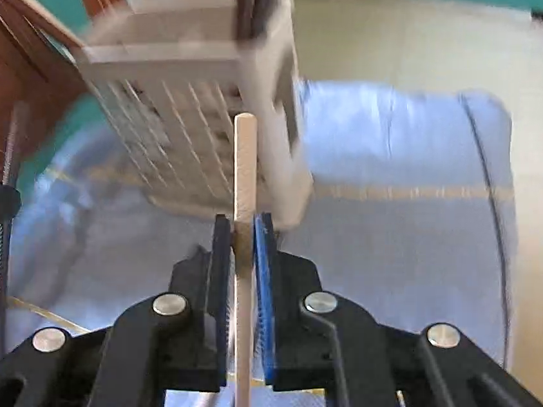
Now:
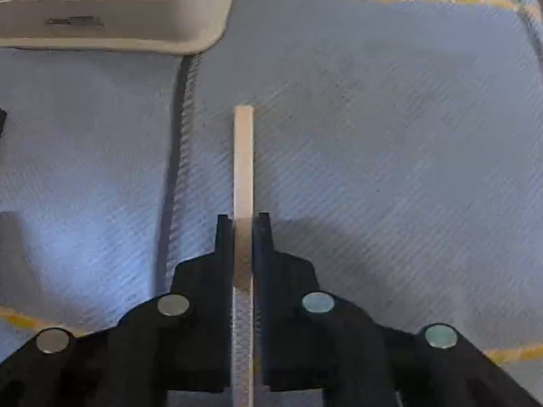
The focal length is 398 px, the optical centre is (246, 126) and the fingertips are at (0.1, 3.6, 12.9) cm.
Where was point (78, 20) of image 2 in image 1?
[217, 203]
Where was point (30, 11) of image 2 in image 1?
[187, 192]
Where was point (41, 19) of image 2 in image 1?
[191, 194]
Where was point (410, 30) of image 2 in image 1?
[412, 217]
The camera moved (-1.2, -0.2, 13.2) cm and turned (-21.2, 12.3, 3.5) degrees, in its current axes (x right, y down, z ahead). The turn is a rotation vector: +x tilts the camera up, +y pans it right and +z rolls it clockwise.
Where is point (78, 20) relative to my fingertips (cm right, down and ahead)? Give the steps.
Same point in image 1: (217, 203)
Lens distortion: too large to triangulate
Estimated depth ≈ 16.0 cm
Right of the camera ≈ -7.4 cm
Down from the camera ≈ -4.7 cm
From the fingertips = (right, down, depth) − fingertips = (-7.4, -4.7, 16.0) − (0.1, 3.6, 12.9) = (-7.5, -8.3, 3.1) cm
Would the fingertips close on that exact spot? no
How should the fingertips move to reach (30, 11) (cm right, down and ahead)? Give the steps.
Same point in image 1: (187, 192)
Lens distortion: too large to triangulate
Estimated depth ≈ 15.7 cm
Right of the camera ≈ -9.9 cm
Down from the camera ≈ -5.3 cm
From the fingertips = (right, down, depth) − fingertips = (-9.9, -5.3, 15.7) − (0.1, 3.6, 12.9) = (-10.0, -8.9, 2.8) cm
Would the fingertips close on that exact spot? no
